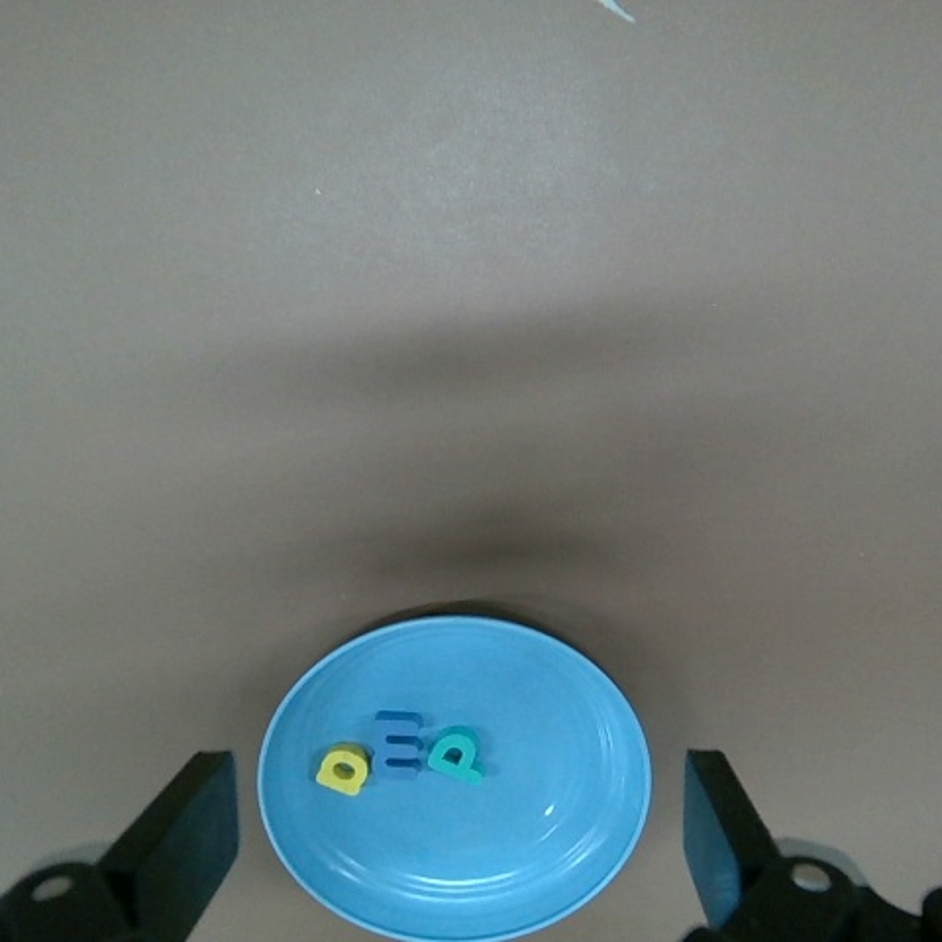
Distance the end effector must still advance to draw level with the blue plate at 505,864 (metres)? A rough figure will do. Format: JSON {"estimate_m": 0.24}
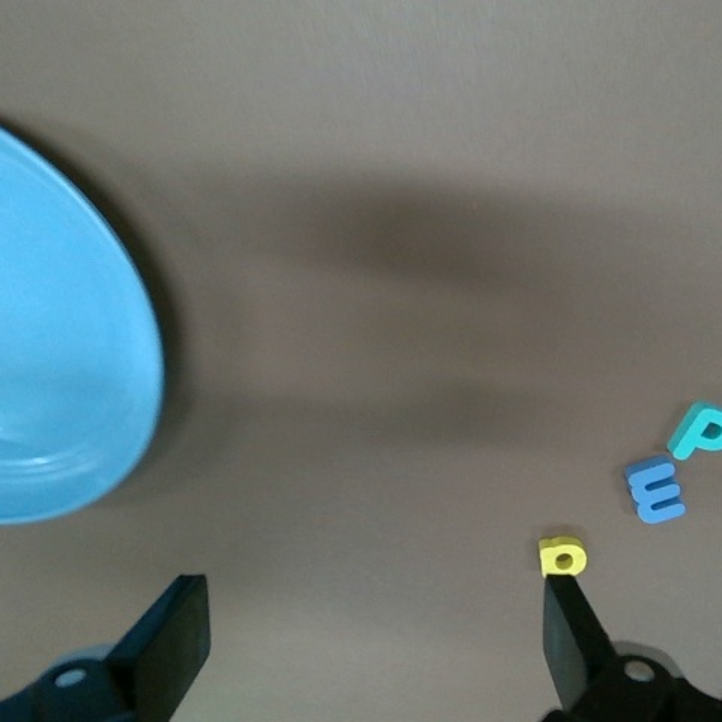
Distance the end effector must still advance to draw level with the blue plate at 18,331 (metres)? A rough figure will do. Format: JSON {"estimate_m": 0.11}
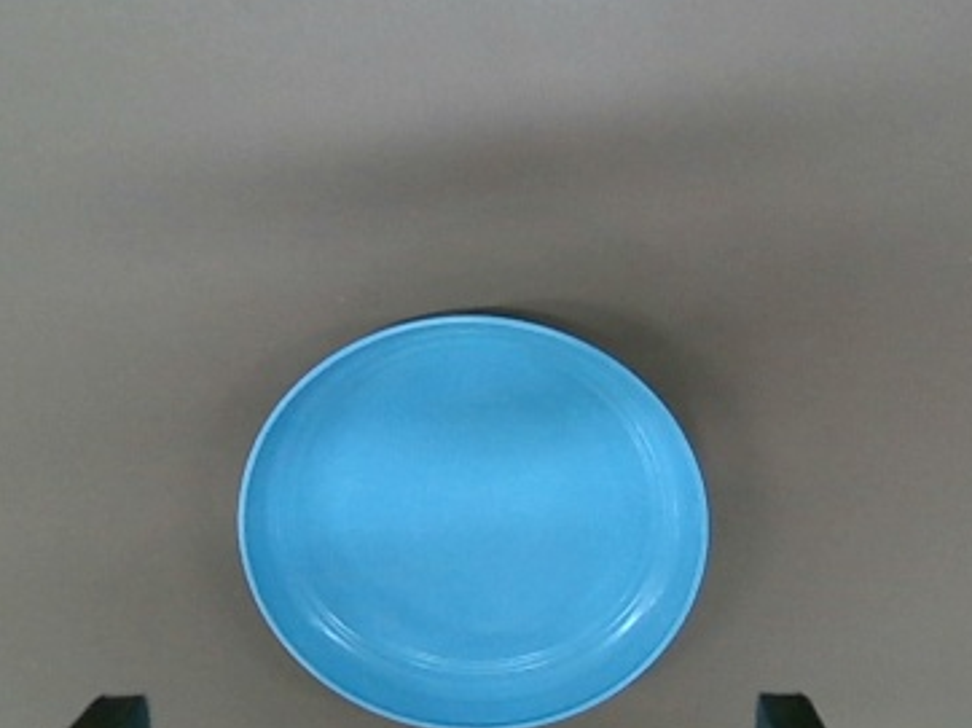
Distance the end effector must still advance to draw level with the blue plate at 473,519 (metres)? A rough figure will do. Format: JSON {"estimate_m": 0.29}
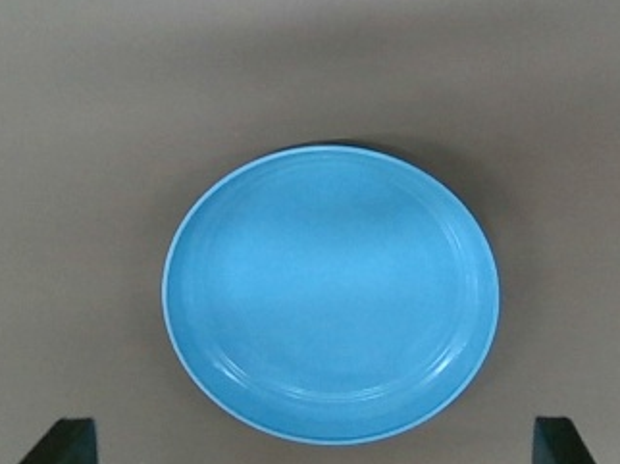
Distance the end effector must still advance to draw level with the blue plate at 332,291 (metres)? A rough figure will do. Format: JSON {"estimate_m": 0.29}
